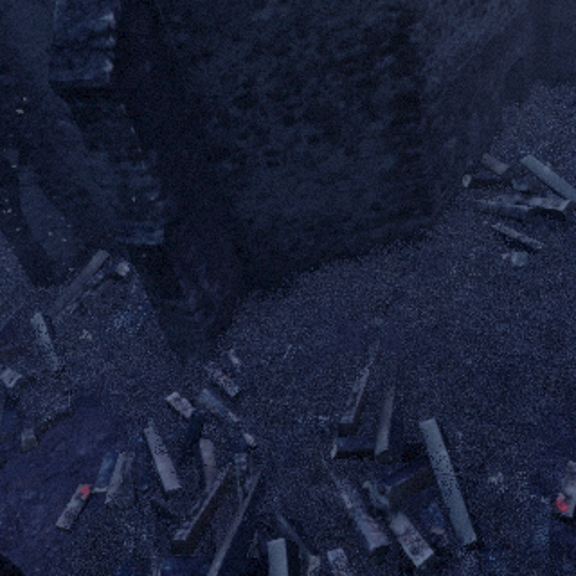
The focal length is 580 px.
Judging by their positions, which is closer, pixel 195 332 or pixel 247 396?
pixel 247 396

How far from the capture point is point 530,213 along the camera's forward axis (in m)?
8.24

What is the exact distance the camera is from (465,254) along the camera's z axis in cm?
825

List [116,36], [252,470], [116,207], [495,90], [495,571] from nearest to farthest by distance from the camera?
[495,571] → [116,36] → [252,470] → [116,207] → [495,90]

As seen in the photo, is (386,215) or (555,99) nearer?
(386,215)

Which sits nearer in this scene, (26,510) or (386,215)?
(26,510)

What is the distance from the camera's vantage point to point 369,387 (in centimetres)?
694

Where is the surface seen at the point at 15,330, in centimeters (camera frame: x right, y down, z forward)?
(-392, 57, 927)

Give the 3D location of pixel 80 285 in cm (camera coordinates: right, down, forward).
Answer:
(-322, -10, 981)

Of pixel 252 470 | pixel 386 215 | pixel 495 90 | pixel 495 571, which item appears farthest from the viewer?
pixel 495 90

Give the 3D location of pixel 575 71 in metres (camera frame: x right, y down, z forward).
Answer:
(6.31, -4.77, 11.53)

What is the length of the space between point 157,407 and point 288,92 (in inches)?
168

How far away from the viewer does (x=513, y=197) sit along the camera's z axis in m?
8.89

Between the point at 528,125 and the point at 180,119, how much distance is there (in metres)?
6.98

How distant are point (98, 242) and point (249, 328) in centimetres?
357

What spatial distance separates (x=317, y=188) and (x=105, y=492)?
179 inches

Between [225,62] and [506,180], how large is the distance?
499 cm

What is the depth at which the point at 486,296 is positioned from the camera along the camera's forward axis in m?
7.39

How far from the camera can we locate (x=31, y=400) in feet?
26.7

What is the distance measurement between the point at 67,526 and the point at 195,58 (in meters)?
5.34

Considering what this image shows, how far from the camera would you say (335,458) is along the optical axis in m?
6.14

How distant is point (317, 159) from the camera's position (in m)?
7.77

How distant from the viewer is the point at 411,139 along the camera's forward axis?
309 inches
